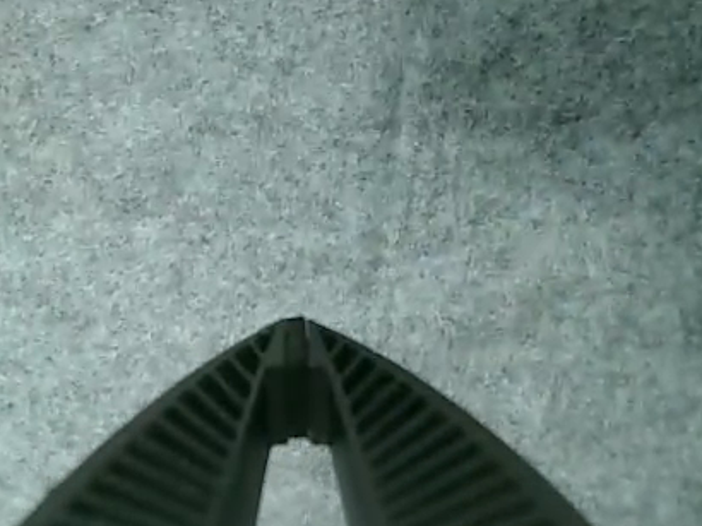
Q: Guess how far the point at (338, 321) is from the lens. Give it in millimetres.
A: 208 millimetres
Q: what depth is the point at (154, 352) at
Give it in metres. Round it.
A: 0.21 metres
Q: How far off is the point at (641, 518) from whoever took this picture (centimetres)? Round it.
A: 22 centimetres
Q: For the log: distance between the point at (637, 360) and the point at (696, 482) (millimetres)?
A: 39 millimetres
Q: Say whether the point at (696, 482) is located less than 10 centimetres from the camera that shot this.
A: no
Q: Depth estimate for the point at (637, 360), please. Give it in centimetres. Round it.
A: 21 centimetres
